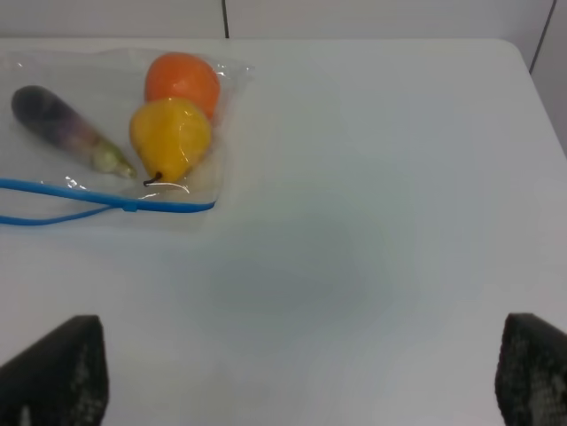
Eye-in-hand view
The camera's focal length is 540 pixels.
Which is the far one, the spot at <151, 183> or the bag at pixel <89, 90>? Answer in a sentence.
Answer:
As for the spot at <151, 183> and the bag at pixel <89, 90>, the farther away is the bag at pixel <89, 90>.
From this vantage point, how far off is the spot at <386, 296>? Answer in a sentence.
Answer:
In camera coordinates, the spot at <386, 296> has a depth of 43 cm.
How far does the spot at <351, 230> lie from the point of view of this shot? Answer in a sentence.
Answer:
Looking through the camera, the spot at <351, 230> is about 48 cm away.
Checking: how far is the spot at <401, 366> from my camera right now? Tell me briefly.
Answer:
The spot at <401, 366> sits 39 cm from the camera.
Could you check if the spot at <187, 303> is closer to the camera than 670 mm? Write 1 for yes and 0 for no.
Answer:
1
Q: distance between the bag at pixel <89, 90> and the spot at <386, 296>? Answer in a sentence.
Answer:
A string stretched from the bag at pixel <89, 90> to the spot at <386, 296> would measure 41 cm.
